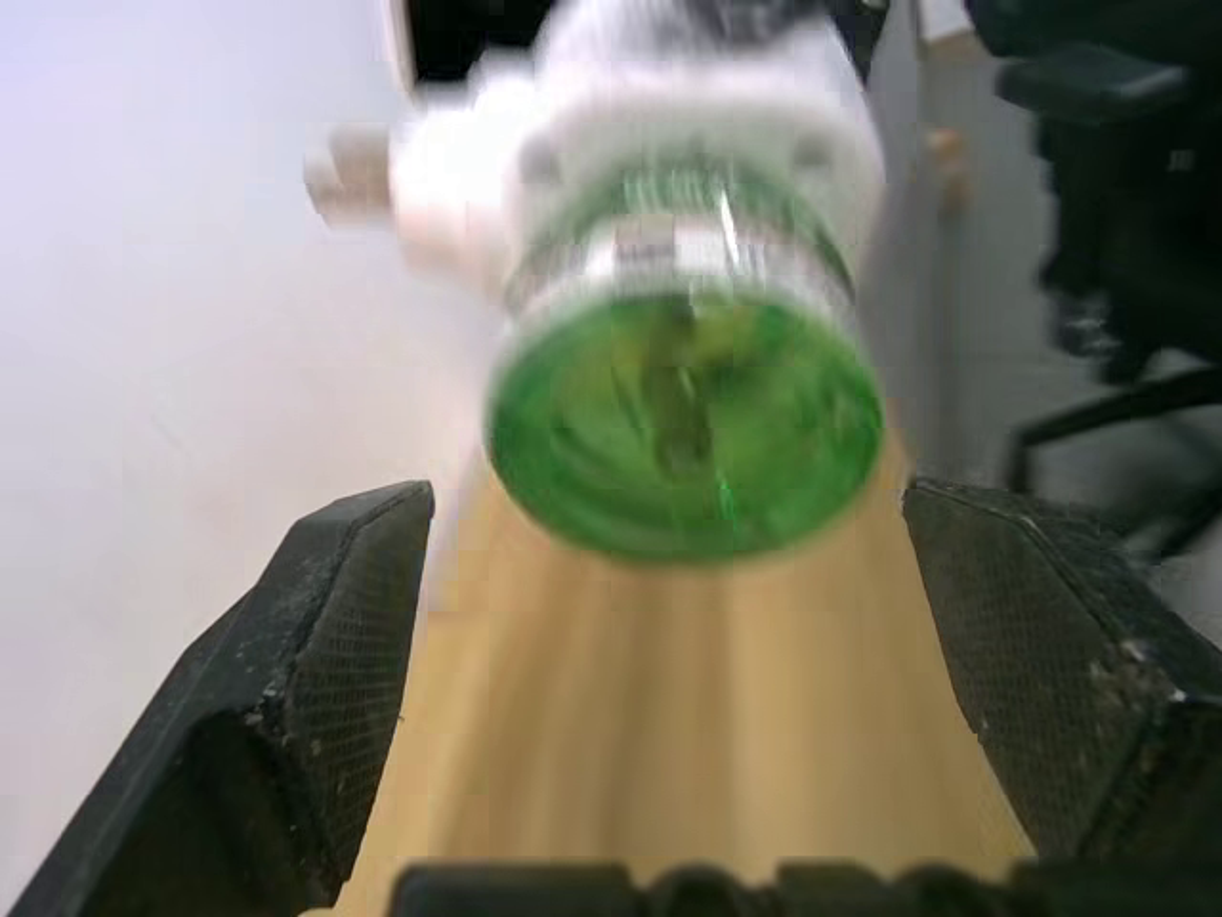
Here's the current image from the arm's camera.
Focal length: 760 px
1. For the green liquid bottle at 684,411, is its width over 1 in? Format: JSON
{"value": true}
